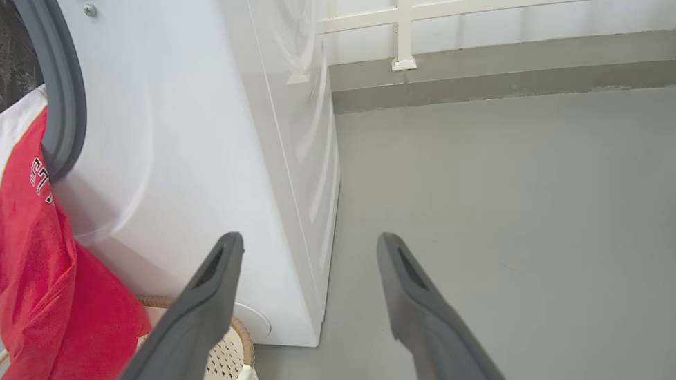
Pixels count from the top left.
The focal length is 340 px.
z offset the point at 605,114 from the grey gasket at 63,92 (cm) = 59
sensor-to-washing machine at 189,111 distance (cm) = 24
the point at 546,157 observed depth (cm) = 74
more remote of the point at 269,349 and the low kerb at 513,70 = low kerb at 513,70
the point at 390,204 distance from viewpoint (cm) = 70
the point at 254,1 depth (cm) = 26
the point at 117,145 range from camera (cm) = 26
